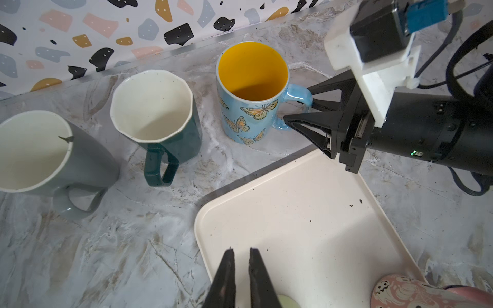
What is the vertical displacement of the dark green mug @ <160, 114> from the gripper axis in the gripper's frame?
Options: down by 0.04 metres | up by 0.04 metres
up by 0.04 metres
From the TCP, which is closer: the tray @ <307, 213> or the blue mug @ <248, 106>?
Options: the blue mug | the tray
the blue mug
What's the left-right separation from the fingertips to the dark green mug @ <160, 114>?
Options: right by 0.11 metres | left by 0.11 metres
left by 0.11 metres
I want to know how far the grey mug @ <40, 152> is from the camera.
Options: 0.43 metres | 0.20 metres
0.20 metres
Please state the horizontal and vertical adjustment that aligns the gripper's axis with the grey mug @ <40, 152>.
Options: left by 0.23 metres / up by 0.01 metres | right by 0.23 metres / up by 0.01 metres
left by 0.23 metres / up by 0.01 metres
Robot self-check: advance 0.28 metres in gripper direction; still short of the dark green mug @ <160, 114>?
Options: Yes | No
No
